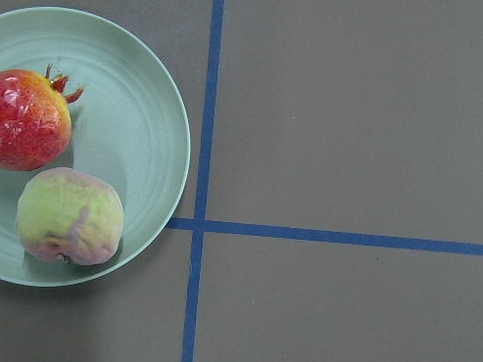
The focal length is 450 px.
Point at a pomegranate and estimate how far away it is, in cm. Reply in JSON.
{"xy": [15, 118], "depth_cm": 31.9}
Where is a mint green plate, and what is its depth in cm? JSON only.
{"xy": [146, 124], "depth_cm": 38.9}
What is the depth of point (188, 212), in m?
0.395
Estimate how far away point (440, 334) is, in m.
0.404
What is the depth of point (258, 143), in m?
0.404
